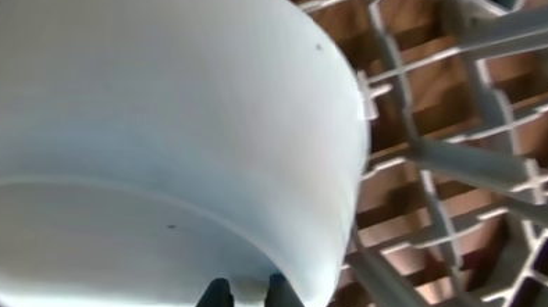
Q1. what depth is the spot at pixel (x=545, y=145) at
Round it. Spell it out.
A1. Twenty-two centimetres

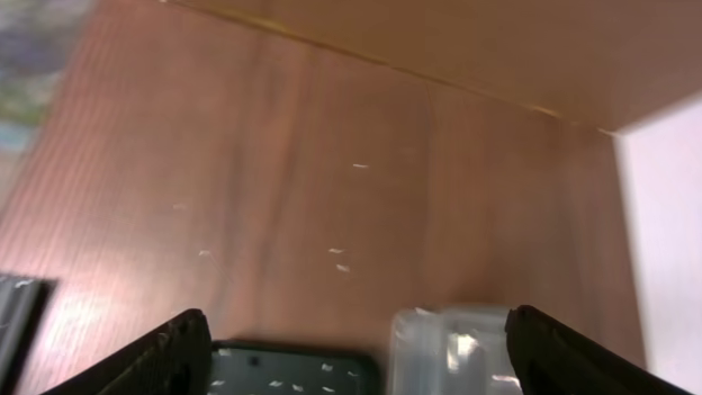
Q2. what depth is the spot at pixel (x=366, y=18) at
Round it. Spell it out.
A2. Forty-five centimetres

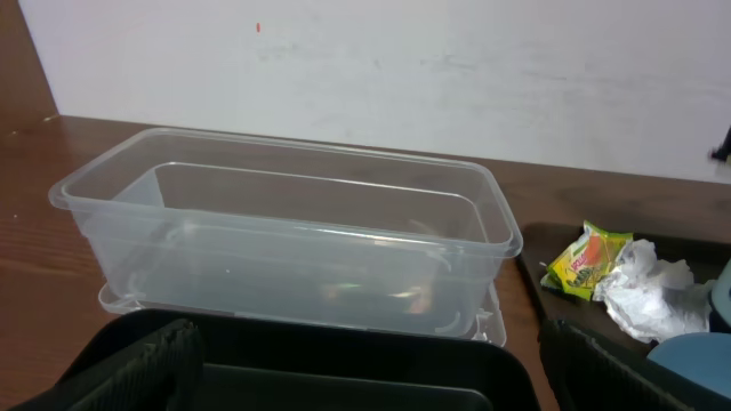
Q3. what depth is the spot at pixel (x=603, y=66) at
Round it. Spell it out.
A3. Fifty-three centimetres

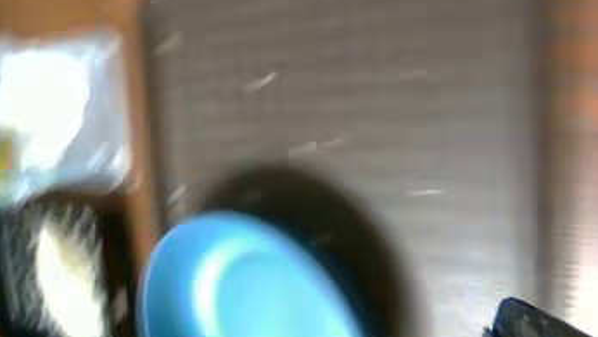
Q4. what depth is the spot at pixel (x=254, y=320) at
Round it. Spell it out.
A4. Forty-five centimetres

